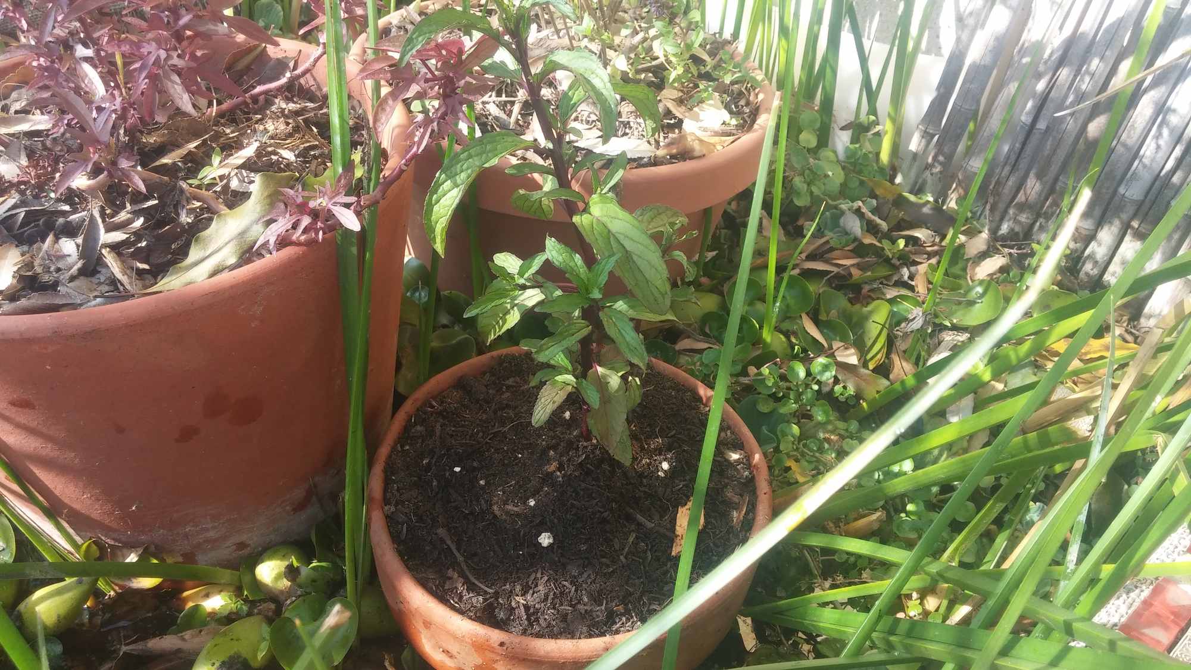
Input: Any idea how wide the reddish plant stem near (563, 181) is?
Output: 0.4 centimetres wide.
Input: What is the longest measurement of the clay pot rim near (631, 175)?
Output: 26.2 centimetres, roughly.
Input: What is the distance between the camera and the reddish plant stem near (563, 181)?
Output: Roughly 43.3 centimetres from the viewpoint.
